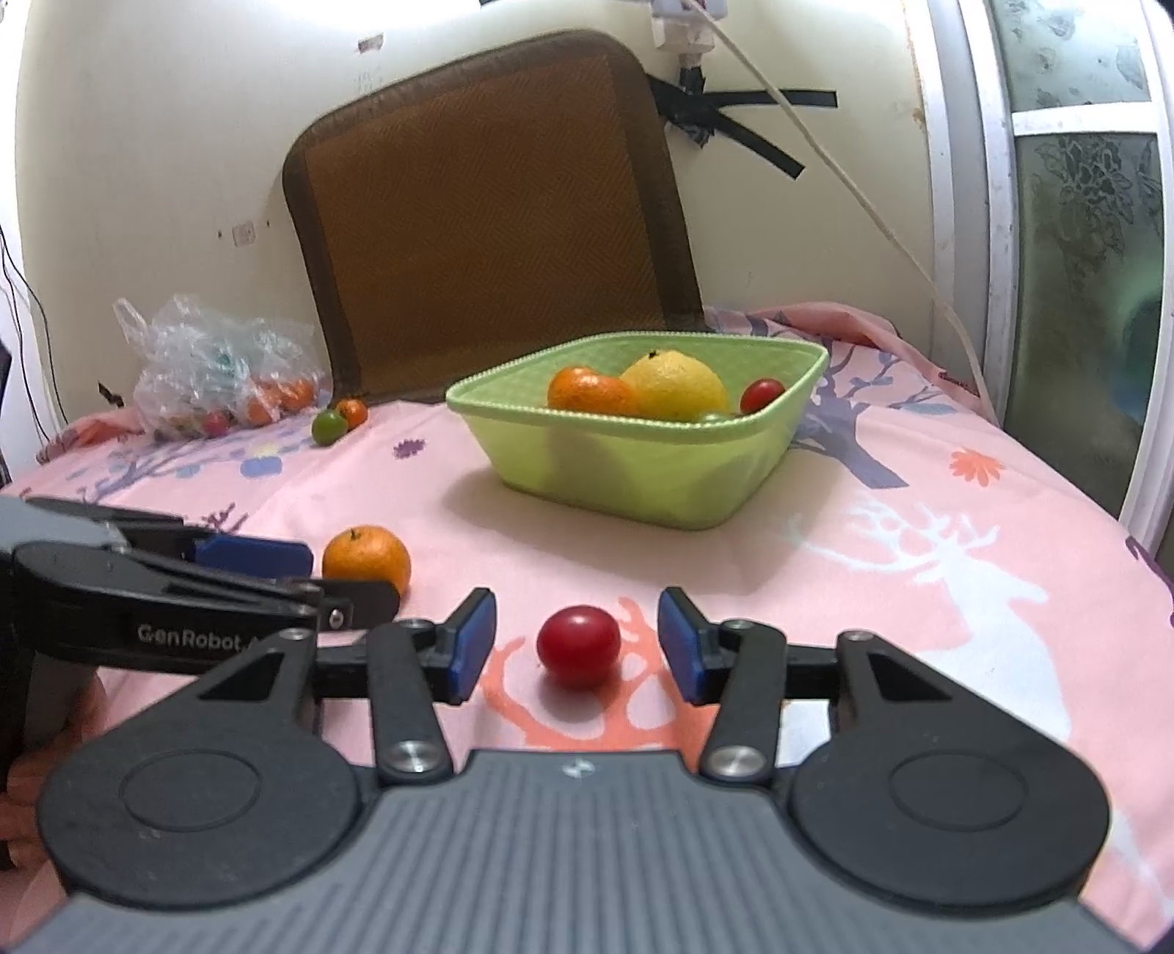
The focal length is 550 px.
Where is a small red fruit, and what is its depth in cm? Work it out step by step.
Position in the image: (578, 646)
Endpoints: (536, 648), (620, 648)
Size in the image = 620 − 536 = 84 px
Physical size ≈ 2.5 cm
Distance from the camera = focal length × physical size / size in the image = 550 × 2.5 / 84 = 16.4 cm
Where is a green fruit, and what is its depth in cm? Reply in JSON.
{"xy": [329, 428], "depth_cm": 40.1}
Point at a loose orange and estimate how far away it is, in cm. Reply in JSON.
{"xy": [367, 560], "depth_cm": 19.5}
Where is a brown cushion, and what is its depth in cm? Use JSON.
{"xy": [485, 213], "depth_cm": 47.2}
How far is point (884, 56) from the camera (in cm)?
36.6
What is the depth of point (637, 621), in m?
0.183
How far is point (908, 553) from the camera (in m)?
0.188
